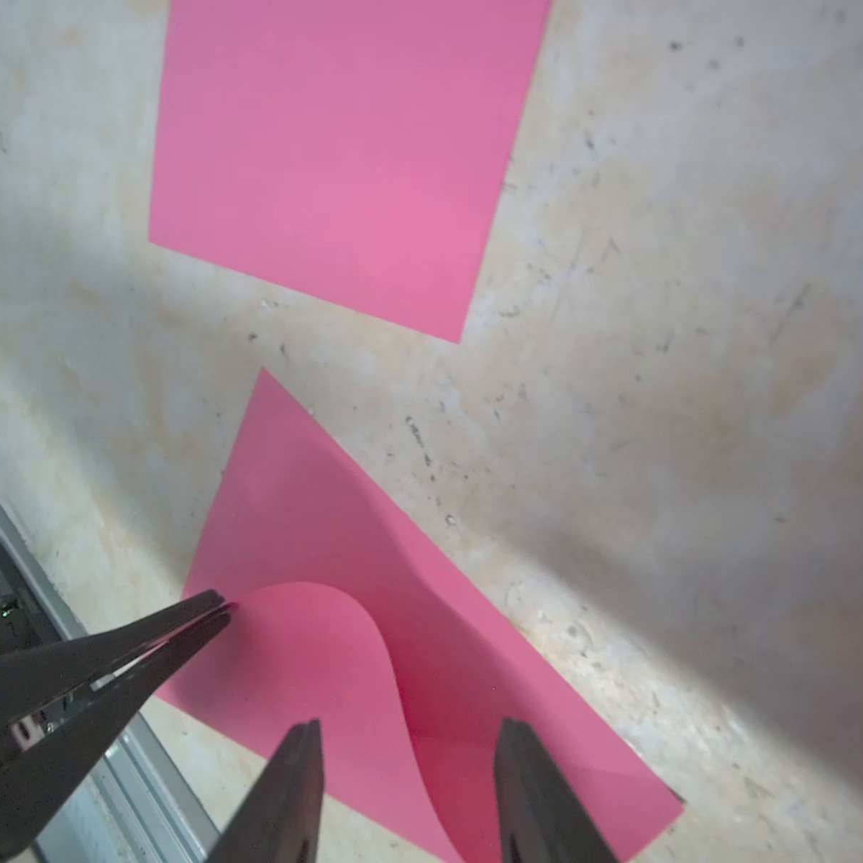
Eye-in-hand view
Is the pink paper near (367, 639) left or right of the gripper, and by how much? Use mm.
Answer: left 16 mm
How much distance separates the camera from the pink paper near (367, 639)? Use mm.
Answer: 156 mm
